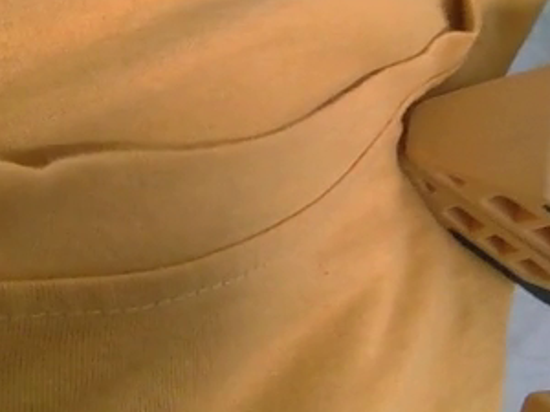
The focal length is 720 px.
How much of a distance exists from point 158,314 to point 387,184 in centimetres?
7.8

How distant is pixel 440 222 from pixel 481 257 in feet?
0.07

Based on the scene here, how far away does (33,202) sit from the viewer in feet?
0.33

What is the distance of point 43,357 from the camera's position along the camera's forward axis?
10.5 centimetres

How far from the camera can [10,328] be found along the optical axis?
0.10 meters

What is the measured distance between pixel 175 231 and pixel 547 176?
87 millimetres

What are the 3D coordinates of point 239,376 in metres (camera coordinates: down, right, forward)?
(0.030, -0.006, 0.127)

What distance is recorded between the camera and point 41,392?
10.5 centimetres

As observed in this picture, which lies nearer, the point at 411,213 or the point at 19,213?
the point at 19,213

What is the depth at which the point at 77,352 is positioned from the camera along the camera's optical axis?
0.11 m

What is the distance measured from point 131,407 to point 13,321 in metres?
0.02

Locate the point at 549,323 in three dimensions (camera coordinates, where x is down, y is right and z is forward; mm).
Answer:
(51, 119, 326)

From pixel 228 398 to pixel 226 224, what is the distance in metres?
0.03

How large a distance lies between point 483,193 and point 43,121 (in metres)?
0.11

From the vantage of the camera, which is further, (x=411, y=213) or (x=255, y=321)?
(x=411, y=213)

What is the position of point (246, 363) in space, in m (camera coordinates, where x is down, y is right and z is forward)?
(0.028, -0.005, 0.129)

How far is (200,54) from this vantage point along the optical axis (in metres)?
0.12

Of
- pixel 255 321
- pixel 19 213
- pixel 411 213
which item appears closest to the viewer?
pixel 19 213

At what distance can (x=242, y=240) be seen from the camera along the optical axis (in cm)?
13.1

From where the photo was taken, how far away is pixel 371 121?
0.524 ft

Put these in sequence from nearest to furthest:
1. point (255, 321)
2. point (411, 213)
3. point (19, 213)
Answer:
point (19, 213)
point (255, 321)
point (411, 213)

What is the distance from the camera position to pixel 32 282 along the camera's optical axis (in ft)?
0.34
